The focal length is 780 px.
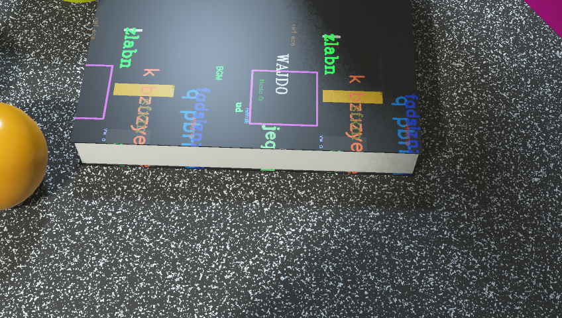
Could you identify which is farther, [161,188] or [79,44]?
[79,44]

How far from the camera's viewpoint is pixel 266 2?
24.27 inches

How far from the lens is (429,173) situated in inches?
22.63

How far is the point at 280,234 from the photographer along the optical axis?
0.547 meters

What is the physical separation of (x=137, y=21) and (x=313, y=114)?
0.526ft

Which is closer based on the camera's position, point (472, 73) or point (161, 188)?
point (161, 188)

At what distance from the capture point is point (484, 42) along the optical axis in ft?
2.103

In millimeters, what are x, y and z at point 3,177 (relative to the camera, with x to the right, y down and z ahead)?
(-181, 12, 506)

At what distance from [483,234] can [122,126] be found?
0.877 ft

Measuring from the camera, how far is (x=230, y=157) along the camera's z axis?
56.0 centimetres

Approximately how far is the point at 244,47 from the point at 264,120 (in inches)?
2.72

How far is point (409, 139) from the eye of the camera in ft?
1.810

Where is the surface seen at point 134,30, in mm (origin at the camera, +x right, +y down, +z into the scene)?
(-113, -99, 599)

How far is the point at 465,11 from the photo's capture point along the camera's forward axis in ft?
2.158

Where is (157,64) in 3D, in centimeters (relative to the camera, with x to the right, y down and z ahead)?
(-9.3, -7.1, 58.2)

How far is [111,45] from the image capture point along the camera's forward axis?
591mm

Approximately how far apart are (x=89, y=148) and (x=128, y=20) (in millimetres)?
113

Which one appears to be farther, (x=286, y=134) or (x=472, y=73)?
(x=472, y=73)

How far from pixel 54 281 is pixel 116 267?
0.139 feet

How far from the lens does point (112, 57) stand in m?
0.585

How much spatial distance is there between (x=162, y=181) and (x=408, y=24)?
22.6 cm
